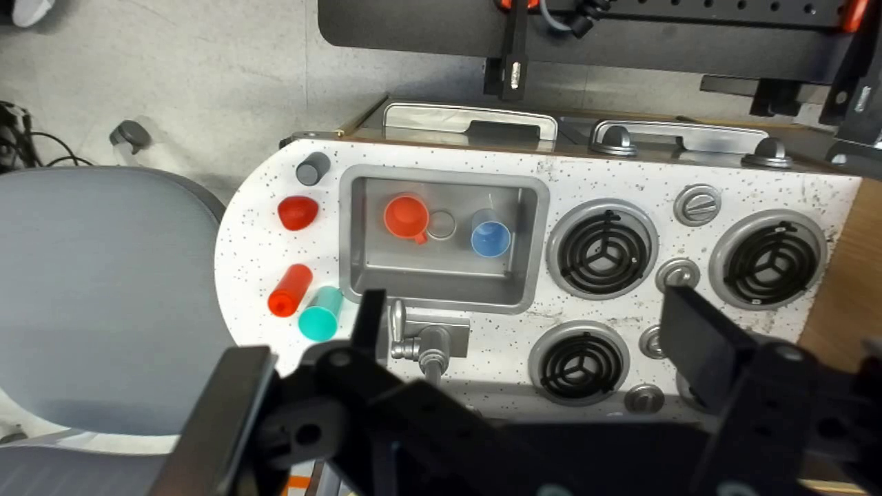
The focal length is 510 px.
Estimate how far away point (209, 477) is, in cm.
7.9
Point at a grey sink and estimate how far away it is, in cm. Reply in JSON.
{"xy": [535, 240], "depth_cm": 62.7}
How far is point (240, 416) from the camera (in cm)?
9.2
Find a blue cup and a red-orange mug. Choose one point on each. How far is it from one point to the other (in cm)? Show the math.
Blue cup: at (490, 238), depth ≈ 63.5 cm
Red-orange mug: at (407, 217), depth ≈ 65.7 cm
Difference across the image ≈ 10.9 cm
Depth difference = 65.7 - 63.5 = 2.2 cm
Total distance = sqrt(difference across the image^2 + depth difference^2) = sqrt(10.9^2 + 2.2^2) = 11.1 cm
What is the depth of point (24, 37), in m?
1.080
